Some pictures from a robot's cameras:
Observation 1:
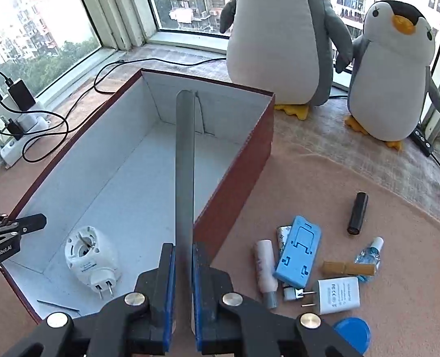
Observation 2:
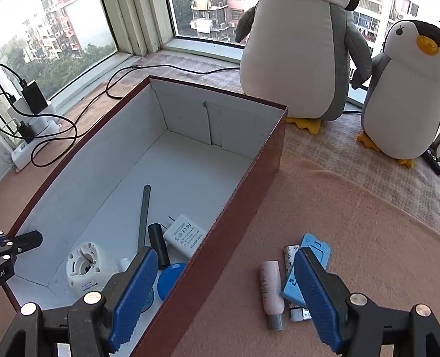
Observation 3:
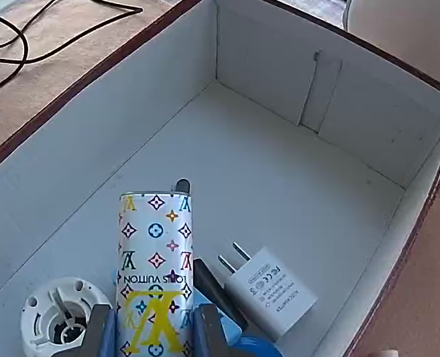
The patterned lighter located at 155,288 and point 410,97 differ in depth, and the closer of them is the patterned lighter located at 155,288.
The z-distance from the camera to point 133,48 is 9.2 inches.
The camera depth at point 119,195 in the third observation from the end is 12.6 inches.
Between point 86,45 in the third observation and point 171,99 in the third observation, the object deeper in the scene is point 86,45 in the third observation.
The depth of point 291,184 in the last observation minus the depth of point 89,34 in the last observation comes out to -3.6 inches.
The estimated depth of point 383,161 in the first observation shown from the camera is 12.5 inches.
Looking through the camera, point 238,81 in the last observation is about 13.3 inches away.
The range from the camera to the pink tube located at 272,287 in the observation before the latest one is 8.2 inches.
